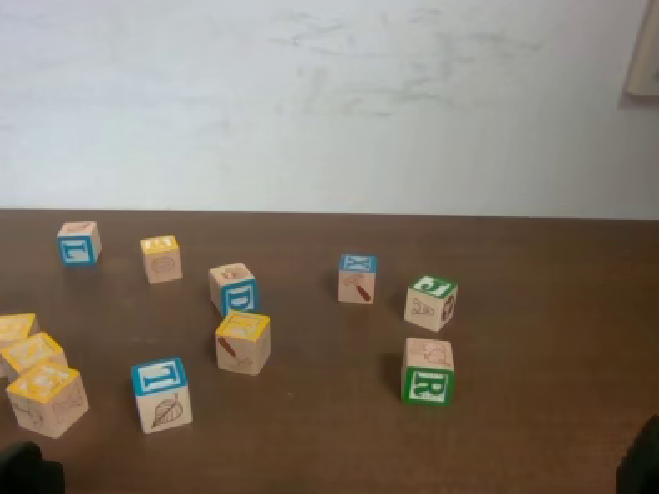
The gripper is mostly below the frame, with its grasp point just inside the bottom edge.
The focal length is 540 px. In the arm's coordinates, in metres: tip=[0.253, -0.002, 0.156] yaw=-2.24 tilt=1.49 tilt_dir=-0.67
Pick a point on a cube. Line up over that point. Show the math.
Cube: at (158, 378)
Spot straight below the gripper: below the picture
Gap right in the picture ≈ -0.092 m
Gap up in the picture ≈ 0.186 m
Picture right, in the arm's axes = (cos(yaw), sin(yaw)) = (cos(-2.24), sin(-2.24)) = (-0.620, -0.784)
Picture up, in the arm's axes = (-sin(yaw), cos(yaw)) = (0.784, -0.620)
Move = gap right · picture right + gap up · picture up = -0.092 · (-0.620, -0.784) + 0.186 · (0.784, -0.620) = (0.203, -0.043) m
Target = tip + move = (0.253, -0.002) + (0.203, -0.043) = (0.456, -0.045) m
Length of the move = √(0.203² + (-0.043)²) = 0.208 m
Already lined up (within 0.02 m)? 0.208 ≥ 0.02, so no
